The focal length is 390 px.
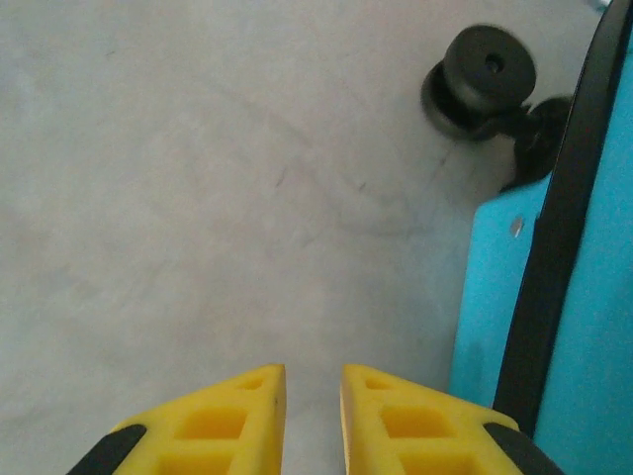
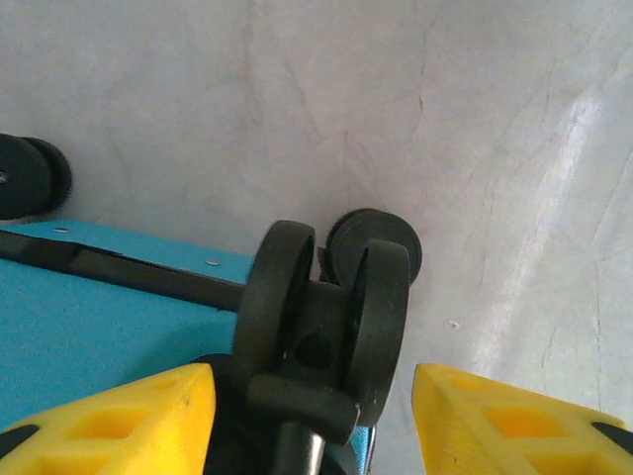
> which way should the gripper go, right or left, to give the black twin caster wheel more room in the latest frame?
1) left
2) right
2)
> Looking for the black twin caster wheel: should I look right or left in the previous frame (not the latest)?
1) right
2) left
1)
